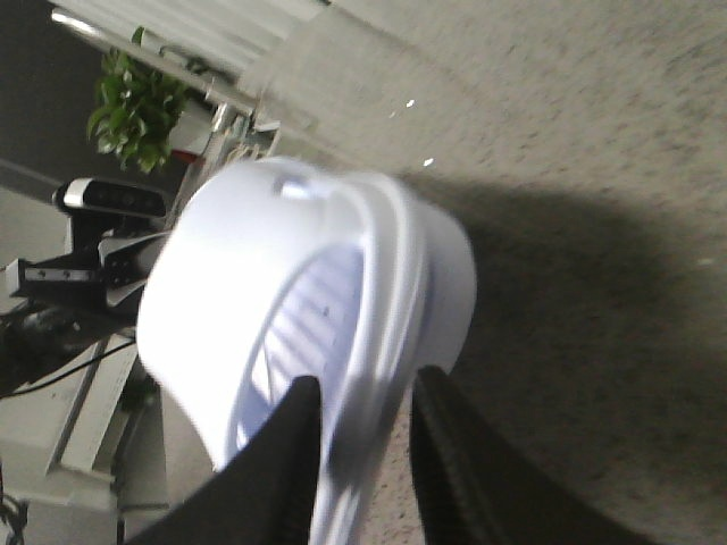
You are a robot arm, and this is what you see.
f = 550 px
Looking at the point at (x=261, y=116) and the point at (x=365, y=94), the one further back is the point at (x=261, y=116).
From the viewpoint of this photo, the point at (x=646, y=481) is sixteen centimetres away.
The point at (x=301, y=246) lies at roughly sixteen centimetres from the camera.
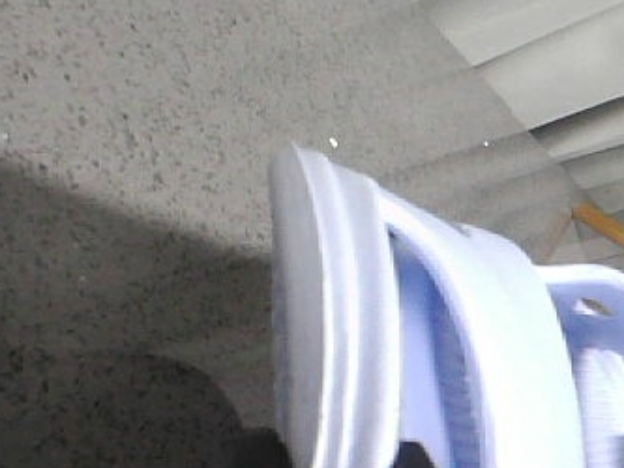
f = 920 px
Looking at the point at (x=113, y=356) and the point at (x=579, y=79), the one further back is the point at (x=579, y=79).
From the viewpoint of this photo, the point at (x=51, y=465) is twenty-three centimetres away.
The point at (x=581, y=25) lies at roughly seventy-four centimetres from the camera.
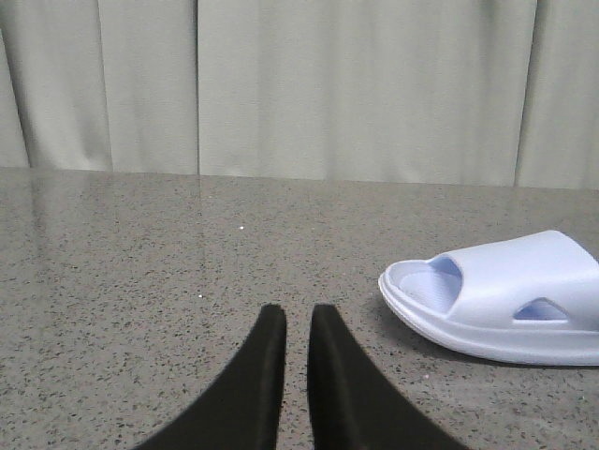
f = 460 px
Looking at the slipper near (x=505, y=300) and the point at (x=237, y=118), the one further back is the point at (x=237, y=118).
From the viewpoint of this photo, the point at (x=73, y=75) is sixty-one centimetres away.
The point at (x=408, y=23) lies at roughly fifty-nine centimetres from the camera.
